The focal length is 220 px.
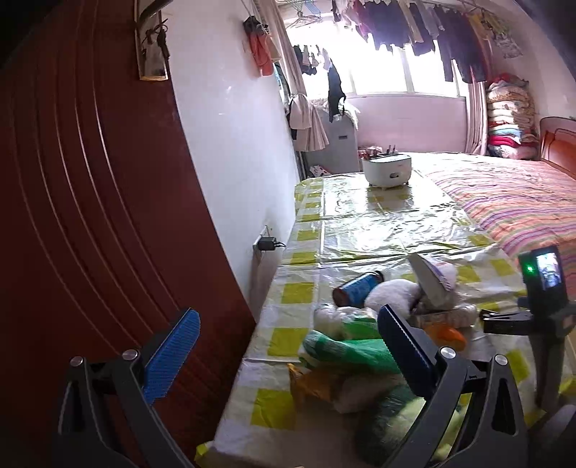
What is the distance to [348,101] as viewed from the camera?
209.8 cm

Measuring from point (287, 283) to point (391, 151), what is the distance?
0.794m

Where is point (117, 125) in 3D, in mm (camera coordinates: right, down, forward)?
(-175, -124, 155)

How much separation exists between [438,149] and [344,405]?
2.978m

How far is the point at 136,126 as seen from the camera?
18.0 centimetres

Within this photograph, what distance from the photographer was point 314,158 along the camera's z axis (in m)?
2.146

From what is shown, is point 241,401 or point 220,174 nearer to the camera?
point 241,401

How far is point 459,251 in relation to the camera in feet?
1.262

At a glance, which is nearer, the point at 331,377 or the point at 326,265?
the point at 331,377

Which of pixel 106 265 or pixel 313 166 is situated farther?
pixel 313 166

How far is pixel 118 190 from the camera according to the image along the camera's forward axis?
0.170 metres

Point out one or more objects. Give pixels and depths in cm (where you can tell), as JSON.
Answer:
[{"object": "yellow wrapper", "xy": [317, 383], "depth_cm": 20.2}, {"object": "blue can", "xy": [356, 290], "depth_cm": 32.4}, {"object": "red-brown door", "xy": [90, 216]}, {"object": "plugged charger", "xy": [266, 245], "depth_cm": 87.8}, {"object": "green packet", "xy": [346, 351], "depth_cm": 17.3}]

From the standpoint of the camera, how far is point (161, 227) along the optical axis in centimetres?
22.9

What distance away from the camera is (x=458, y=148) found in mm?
2005

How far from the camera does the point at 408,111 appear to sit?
197.2 centimetres

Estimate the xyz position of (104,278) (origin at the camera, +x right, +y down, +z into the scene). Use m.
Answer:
(-0.170, 0.032, 0.155)

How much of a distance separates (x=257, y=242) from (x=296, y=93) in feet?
4.623

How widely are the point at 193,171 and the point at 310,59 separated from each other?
1.885m
